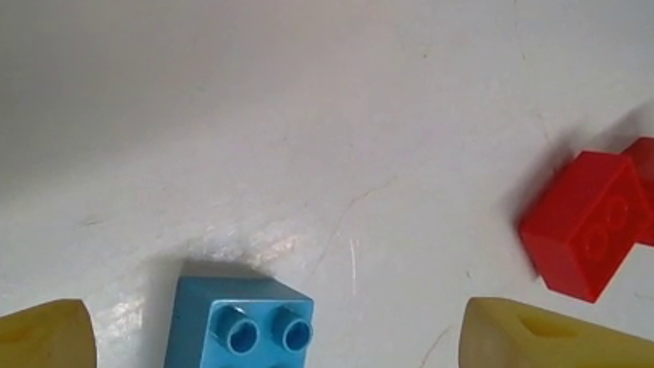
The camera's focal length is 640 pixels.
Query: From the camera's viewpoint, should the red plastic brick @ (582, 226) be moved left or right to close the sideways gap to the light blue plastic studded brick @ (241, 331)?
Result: left
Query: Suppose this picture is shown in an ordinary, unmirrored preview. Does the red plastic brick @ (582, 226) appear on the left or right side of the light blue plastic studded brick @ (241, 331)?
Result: right
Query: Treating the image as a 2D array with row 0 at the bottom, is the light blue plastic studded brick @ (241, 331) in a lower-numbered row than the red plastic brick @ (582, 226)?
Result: yes
